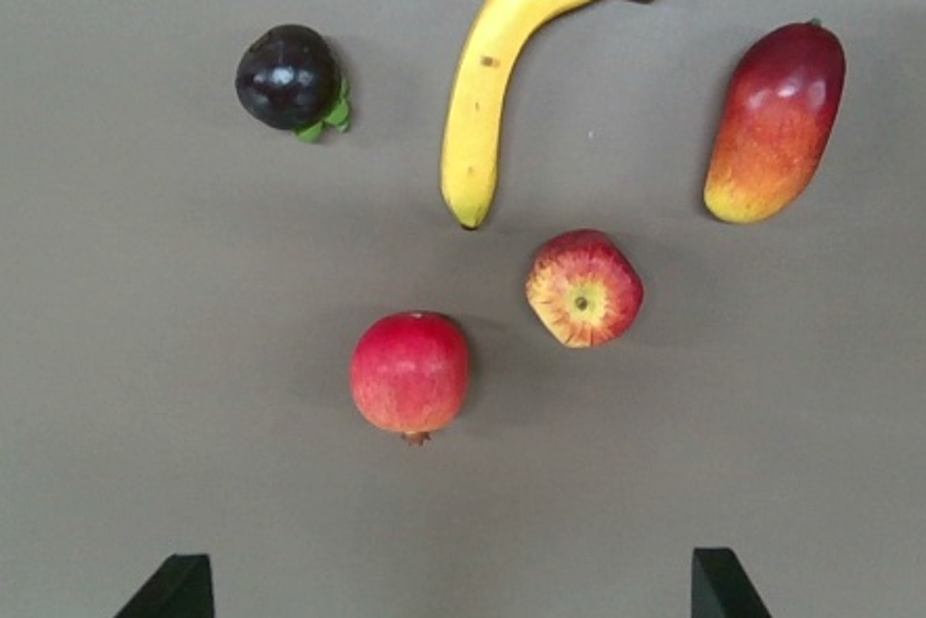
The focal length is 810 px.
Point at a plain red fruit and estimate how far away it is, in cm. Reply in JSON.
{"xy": [411, 373], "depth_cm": 49.7}
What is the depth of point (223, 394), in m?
0.581
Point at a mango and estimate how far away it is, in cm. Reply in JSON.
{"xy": [772, 122], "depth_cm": 44.9}
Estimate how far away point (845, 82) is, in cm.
49.2
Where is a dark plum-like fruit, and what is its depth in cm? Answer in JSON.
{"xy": [290, 78], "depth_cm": 46.5}
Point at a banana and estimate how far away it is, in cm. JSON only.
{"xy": [503, 76], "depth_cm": 47.4}
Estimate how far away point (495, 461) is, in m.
0.580
